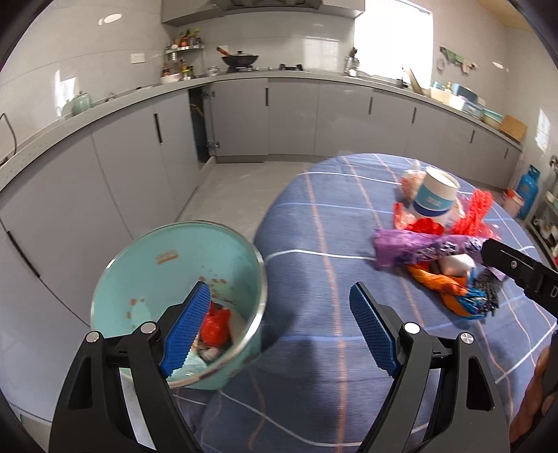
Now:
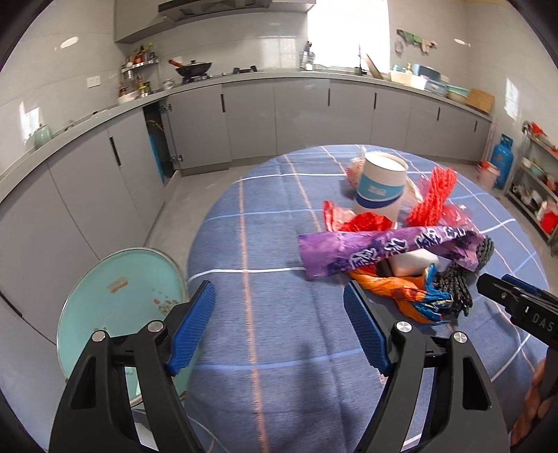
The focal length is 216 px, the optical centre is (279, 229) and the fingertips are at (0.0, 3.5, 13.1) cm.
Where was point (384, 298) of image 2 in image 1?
[433, 292]
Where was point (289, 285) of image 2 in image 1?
[362, 271]
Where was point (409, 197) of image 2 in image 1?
[454, 212]
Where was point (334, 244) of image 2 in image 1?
[403, 240]
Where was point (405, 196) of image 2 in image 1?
[451, 210]
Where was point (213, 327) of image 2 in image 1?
[303, 300]
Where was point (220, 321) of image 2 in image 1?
[310, 295]
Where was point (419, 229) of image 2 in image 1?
[466, 237]
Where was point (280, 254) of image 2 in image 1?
[351, 244]
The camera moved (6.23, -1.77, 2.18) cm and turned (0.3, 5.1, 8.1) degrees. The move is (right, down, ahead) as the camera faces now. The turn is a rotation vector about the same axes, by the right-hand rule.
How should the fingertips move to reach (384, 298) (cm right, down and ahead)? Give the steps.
Same point in image 1: (433, 292)
Lens distortion: too large to triangulate
Depth ≈ 17.7 cm
Right of the camera ≈ 9.9 cm
Down from the camera ≈ 6.5 cm
From the fingertips = (right, down, depth) − fingertips = (9.9, 6.5, 17.7) − (0.0, 3.5, 13.1) = (9.9, 3.0, 4.6) cm
If I closed now, would that point be between the fingertips? no
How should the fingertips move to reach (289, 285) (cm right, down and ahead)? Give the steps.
Same point in image 1: (362, 271)
Lens distortion: too large to triangulate
Depth ≈ 18.9 cm
Right of the camera ≈ 0.9 cm
Down from the camera ≈ 5.1 cm
From the fingertips = (right, down, depth) − fingertips = (0.9, 5.1, 18.9) − (0.0, 3.5, 13.1) = (0.9, 1.6, 5.8) cm
If I closed now, would that point be between the fingertips? no
